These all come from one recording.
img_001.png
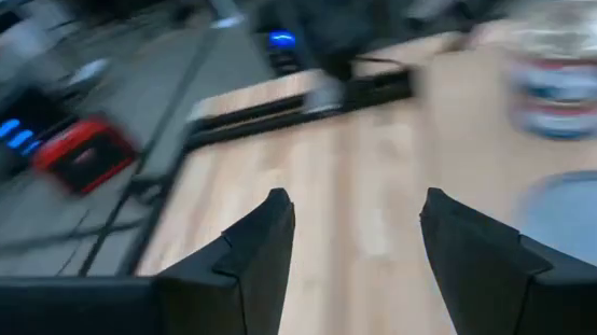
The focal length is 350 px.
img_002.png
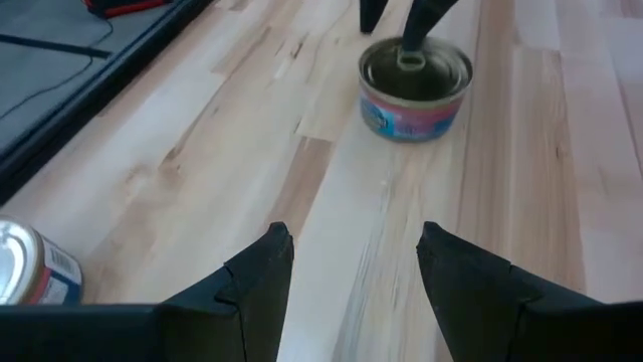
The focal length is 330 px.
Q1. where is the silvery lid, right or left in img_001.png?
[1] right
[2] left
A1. [1] right

